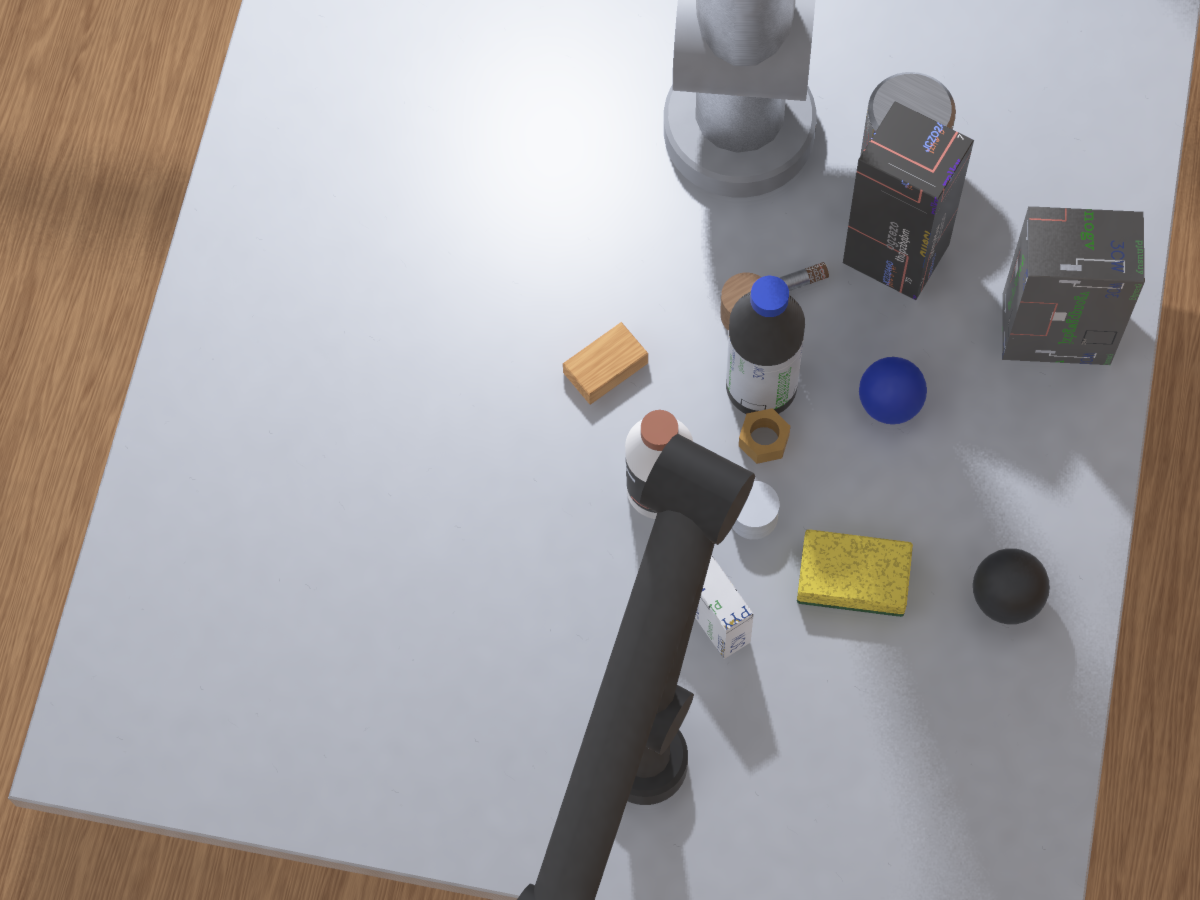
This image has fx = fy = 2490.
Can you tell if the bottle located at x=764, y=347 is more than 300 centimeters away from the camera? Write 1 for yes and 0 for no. 0
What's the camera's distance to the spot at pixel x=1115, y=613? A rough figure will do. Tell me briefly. Close to 204 centimeters.
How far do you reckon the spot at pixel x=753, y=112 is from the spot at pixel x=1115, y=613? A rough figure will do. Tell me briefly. Roughly 52 centimeters in a straight line.
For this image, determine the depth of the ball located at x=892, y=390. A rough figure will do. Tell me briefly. 206 centimeters, roughly.
